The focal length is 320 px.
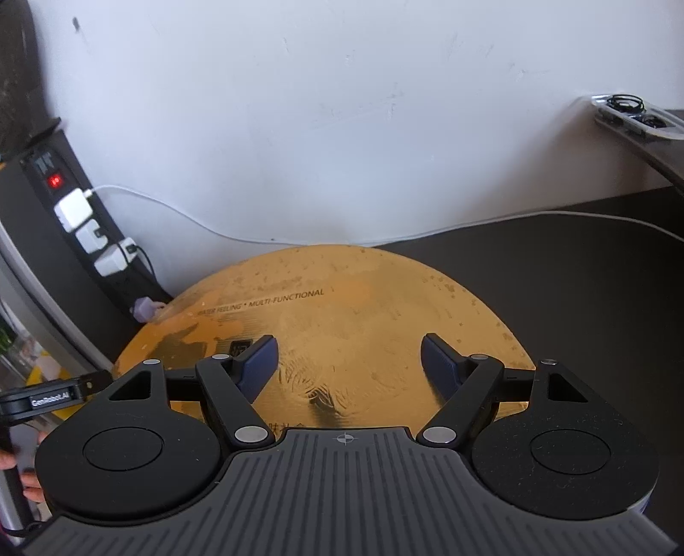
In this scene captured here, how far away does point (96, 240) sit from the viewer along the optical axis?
1.172 feet

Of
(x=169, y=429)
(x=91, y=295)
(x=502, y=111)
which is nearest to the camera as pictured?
(x=169, y=429)

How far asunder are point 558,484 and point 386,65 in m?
0.364

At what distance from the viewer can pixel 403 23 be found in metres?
0.258

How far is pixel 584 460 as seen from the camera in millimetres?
40

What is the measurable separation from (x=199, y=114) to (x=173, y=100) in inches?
1.80

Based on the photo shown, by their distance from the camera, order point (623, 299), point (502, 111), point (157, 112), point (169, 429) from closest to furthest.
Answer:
point (169, 429) → point (623, 299) → point (502, 111) → point (157, 112)

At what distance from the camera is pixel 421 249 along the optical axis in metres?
0.416

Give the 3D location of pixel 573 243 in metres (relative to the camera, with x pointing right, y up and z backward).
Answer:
(0.274, 0.033, -0.321)

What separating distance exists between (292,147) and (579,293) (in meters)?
0.371

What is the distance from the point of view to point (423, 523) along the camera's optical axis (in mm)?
35

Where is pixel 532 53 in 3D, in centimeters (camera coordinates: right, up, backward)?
(20.2, 24.1, -25.0)

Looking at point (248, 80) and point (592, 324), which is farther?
point (248, 80)

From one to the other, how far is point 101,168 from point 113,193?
0.050 metres

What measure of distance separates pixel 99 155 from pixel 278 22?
1.178 ft

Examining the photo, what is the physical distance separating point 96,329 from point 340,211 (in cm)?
44.7

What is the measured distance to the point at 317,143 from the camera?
363 millimetres

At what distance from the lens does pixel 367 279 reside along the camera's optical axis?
22.4cm

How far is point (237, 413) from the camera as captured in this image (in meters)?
0.065

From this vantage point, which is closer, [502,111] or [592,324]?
[592,324]

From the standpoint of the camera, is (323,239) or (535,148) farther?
(323,239)

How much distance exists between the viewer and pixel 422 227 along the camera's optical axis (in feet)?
1.400

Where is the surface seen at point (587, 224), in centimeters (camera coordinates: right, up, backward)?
(31.3, 6.0, -33.3)
